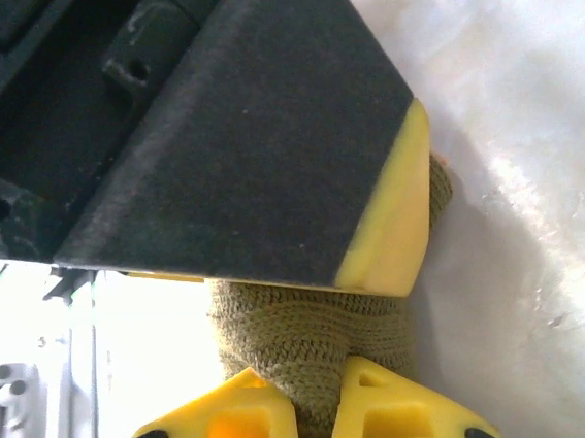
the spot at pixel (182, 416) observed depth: 0.07 m.
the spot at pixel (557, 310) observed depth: 0.09 m.
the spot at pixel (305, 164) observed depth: 0.06 m.
